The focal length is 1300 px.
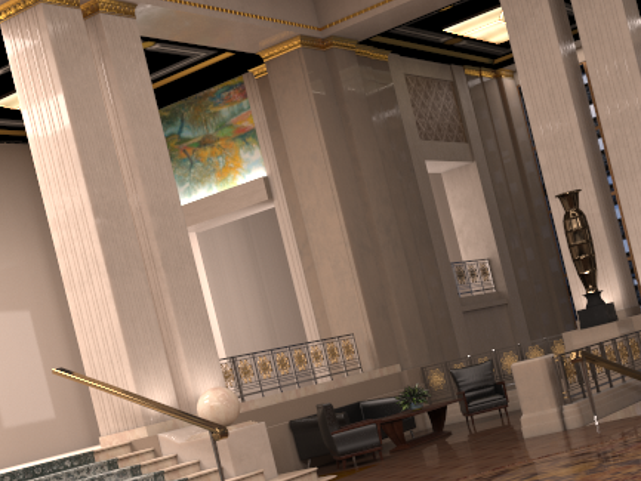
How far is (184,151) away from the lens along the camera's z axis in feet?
74.3

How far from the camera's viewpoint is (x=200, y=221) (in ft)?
73.3

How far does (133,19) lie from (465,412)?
699 centimetres

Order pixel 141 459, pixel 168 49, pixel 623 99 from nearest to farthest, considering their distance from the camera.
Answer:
pixel 141 459 → pixel 623 99 → pixel 168 49

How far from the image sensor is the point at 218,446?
14.5m

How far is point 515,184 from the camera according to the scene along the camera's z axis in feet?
86.2

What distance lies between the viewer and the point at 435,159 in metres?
23.6

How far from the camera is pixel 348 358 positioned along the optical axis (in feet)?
66.3

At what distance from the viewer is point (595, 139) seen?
19455mm

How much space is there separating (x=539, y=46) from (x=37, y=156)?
7625 millimetres

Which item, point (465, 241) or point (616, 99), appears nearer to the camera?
point (616, 99)

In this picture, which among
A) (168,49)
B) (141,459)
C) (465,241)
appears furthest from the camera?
(465,241)

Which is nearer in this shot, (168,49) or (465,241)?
(168,49)

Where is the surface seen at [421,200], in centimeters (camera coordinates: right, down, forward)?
(172, -66, 2260)

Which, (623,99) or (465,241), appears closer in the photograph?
(623,99)

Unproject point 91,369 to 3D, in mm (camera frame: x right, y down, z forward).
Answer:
(-2730, 1533, 15412)

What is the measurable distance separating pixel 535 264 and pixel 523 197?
1.38 m

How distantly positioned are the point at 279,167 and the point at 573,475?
41.7 ft

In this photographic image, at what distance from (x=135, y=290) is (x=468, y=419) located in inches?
258

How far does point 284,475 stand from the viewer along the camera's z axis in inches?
586

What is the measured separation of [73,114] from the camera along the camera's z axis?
15492 millimetres

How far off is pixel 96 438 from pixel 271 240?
7776 millimetres

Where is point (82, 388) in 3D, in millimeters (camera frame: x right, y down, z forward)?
(-4156, 2580, 22554)
